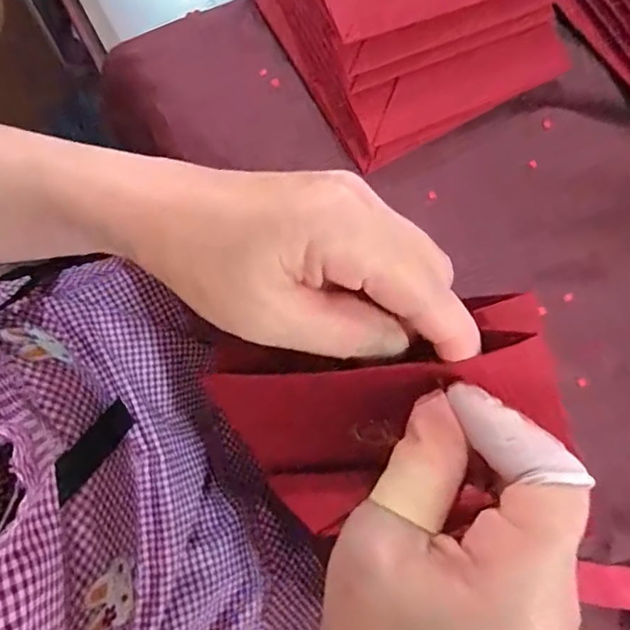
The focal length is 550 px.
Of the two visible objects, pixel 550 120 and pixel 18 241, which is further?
pixel 550 120

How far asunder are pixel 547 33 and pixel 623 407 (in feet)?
0.742

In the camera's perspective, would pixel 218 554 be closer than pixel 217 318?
No

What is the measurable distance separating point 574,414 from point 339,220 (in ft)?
0.750

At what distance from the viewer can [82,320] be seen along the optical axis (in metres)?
0.466

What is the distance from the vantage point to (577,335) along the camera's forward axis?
33.8 centimetres

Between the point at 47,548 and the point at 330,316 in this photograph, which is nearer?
the point at 330,316

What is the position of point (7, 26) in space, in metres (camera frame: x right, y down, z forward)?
(-0.312, -0.293, 0.506)

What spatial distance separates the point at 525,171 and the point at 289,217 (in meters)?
0.235

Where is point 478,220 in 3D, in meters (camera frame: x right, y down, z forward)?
(0.099, -0.059, 0.347)

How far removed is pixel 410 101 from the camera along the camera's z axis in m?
0.324

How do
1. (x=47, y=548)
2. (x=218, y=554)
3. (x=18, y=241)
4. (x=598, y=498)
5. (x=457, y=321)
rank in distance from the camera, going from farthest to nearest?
(x=218, y=554) > (x=598, y=498) > (x=47, y=548) > (x=18, y=241) > (x=457, y=321)

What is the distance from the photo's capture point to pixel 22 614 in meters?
0.226

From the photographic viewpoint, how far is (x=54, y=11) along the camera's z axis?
1.985 feet

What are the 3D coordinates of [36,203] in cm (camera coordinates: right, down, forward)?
(-11.7, -4.7, 21.6)

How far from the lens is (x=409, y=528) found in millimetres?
181

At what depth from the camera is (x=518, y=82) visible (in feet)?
1.122

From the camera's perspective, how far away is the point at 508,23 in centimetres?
32.7

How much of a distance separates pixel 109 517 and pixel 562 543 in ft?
1.033

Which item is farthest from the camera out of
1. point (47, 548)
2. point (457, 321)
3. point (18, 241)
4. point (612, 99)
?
point (612, 99)

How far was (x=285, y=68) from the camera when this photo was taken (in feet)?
1.108

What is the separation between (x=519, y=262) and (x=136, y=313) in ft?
1.072

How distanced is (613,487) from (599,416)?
3.8cm
